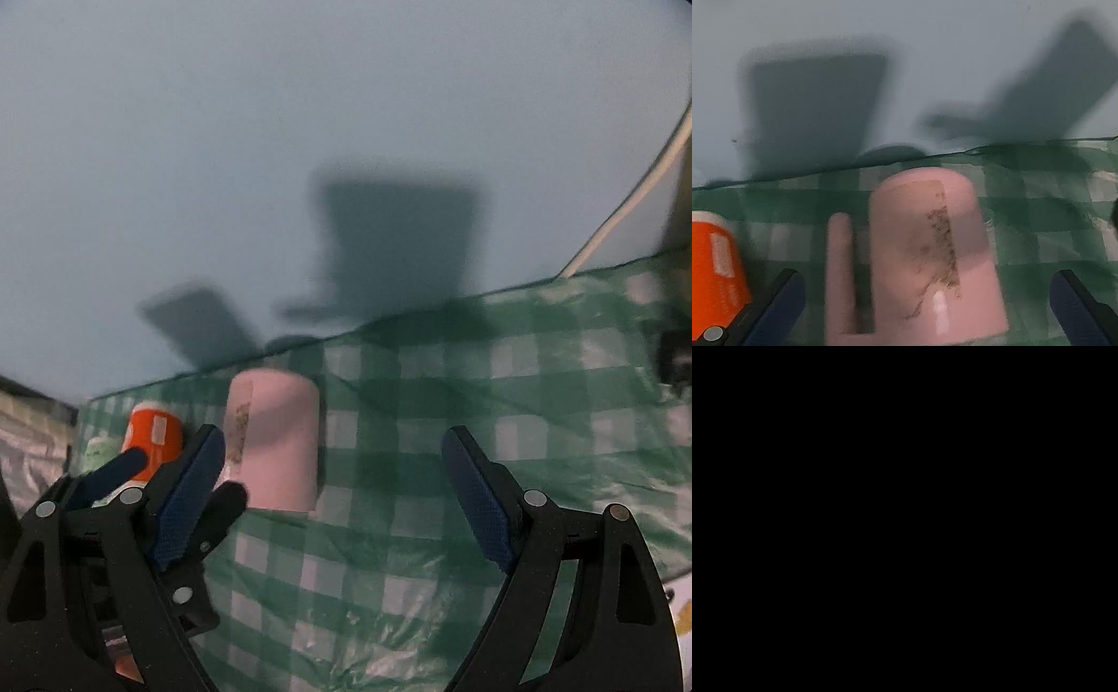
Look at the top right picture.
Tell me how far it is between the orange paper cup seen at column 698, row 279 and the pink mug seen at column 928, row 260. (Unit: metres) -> ~0.130 m.
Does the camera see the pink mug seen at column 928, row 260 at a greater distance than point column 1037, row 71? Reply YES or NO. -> NO.
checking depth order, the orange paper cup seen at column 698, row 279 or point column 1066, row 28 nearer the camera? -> The orange paper cup seen at column 698, row 279.
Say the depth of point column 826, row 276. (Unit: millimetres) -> ~195 mm.
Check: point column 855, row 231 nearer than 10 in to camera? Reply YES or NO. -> YES.
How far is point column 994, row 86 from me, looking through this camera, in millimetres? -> ~203 mm.
